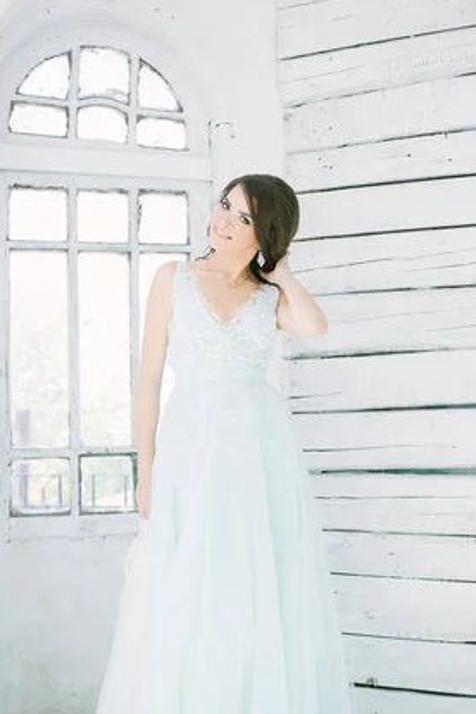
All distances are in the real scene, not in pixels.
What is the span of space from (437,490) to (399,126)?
1277 millimetres

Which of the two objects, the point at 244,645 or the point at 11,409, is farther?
the point at 11,409

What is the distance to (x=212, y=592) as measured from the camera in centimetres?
265

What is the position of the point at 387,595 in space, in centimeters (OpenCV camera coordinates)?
(52, 83, 352)

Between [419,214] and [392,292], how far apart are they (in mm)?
282

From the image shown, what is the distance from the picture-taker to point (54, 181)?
385cm

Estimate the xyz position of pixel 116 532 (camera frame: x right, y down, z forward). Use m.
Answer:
(-0.46, 0.66, 3.80)

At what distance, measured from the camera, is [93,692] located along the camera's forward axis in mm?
3737

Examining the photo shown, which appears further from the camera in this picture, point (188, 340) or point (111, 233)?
point (111, 233)

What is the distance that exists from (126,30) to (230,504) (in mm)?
2103

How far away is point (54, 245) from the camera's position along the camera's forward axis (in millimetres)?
3837

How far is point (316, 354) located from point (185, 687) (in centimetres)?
144

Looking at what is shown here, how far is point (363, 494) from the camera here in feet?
11.7

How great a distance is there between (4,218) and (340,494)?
1587 mm

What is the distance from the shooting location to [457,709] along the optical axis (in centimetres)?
340

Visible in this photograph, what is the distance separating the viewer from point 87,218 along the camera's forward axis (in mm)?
3898

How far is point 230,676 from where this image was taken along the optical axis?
2596 mm

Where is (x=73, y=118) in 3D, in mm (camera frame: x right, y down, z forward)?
(-618, -894, 3876)

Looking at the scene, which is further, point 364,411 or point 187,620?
point 364,411

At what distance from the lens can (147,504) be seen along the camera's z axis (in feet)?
9.34

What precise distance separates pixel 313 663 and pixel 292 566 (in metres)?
0.27
